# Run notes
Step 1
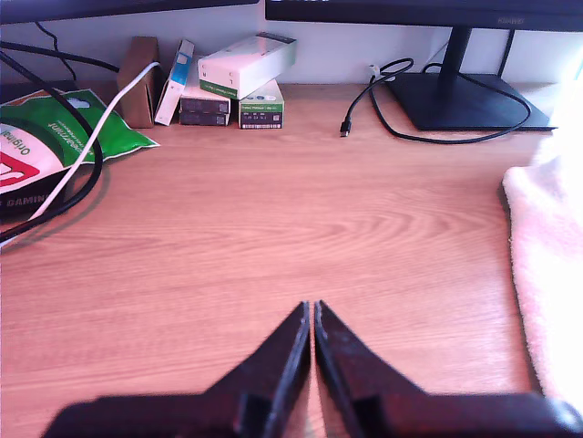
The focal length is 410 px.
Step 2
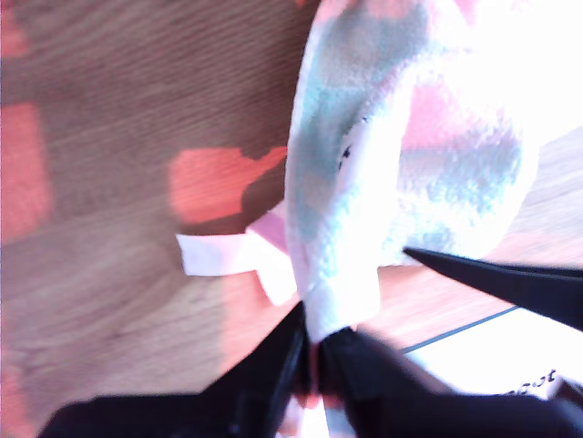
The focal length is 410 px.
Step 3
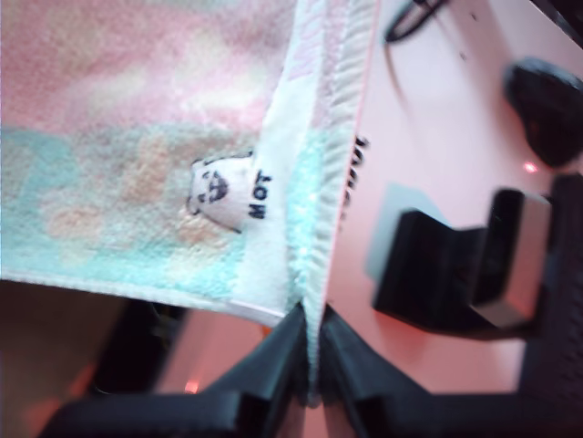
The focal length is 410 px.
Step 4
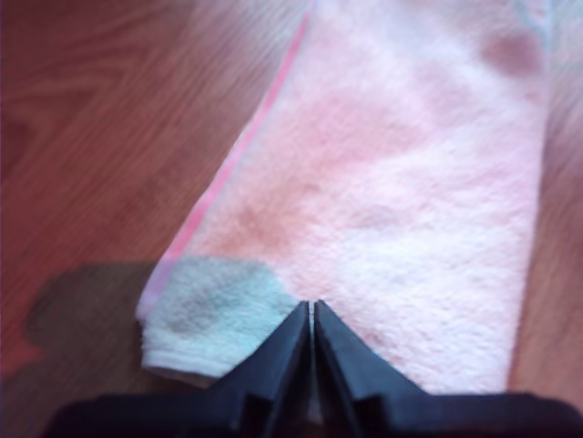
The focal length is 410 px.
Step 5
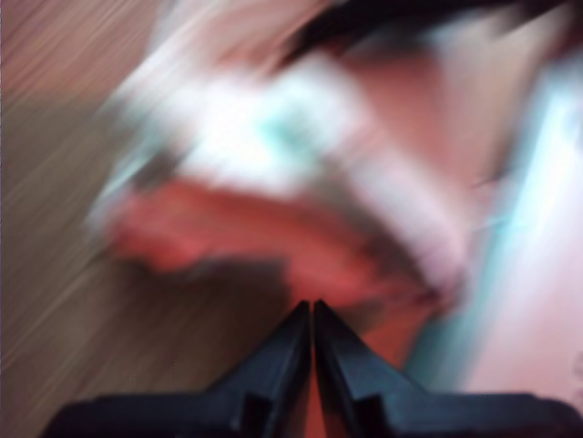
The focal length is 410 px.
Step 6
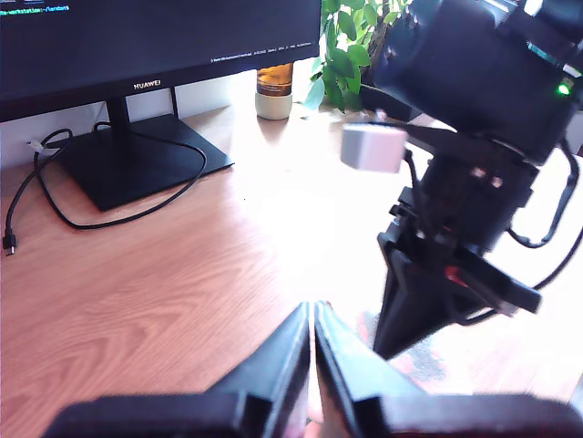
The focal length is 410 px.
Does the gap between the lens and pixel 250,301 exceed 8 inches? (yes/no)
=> Yes.
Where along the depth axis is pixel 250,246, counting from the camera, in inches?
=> 17.1 inches, roughly.
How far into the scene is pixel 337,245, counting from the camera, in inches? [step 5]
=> About 5.9 inches from the camera.
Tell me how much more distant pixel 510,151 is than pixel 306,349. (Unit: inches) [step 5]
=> About 4.4 inches further away.
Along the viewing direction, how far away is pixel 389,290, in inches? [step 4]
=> Pixel 389,290 sits about 5.5 inches away.
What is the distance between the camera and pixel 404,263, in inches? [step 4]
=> Around 5.7 inches.
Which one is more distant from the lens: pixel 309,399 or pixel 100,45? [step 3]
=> Pixel 100,45 is further away.
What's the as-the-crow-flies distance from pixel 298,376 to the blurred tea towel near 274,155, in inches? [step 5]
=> Somewhere around 3.1 inches.
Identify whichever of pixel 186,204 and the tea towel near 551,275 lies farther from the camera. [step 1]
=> The farther one is pixel 186,204.
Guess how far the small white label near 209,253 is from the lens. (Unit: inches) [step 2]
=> That's 9.0 inches.
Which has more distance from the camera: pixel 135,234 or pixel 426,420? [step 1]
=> The more distant is pixel 135,234.
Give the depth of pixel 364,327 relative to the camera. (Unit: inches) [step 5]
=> The camera is 6.5 inches from pixel 364,327.
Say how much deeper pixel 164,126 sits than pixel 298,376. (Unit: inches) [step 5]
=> by 1.4 inches
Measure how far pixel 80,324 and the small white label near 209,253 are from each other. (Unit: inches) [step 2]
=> roughly 3.1 inches
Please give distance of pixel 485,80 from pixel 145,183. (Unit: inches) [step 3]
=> Close to 13.3 inches.
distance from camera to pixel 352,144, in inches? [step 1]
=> Roughly 18.3 inches.
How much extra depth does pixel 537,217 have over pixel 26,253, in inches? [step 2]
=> Looks like 3.8 inches.
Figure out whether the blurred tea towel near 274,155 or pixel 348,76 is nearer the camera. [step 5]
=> The blurred tea towel near 274,155 is closest.
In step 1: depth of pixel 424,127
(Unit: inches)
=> Pixel 424,127 sits about 19.6 inches away.
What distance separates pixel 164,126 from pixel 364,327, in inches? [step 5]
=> About 4.2 inches.
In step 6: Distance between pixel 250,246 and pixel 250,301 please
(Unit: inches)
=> It's about 3.0 inches.
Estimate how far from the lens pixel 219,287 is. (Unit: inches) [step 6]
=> Close to 15.1 inches.
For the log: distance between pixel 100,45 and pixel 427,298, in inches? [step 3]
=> ~10.6 inches
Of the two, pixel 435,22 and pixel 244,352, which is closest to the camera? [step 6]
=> It looks like pixel 435,22 is nearer.
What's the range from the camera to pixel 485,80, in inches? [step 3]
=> Looks like 15.7 inches.
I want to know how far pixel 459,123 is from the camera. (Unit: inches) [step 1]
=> I'd say 19.9 inches.
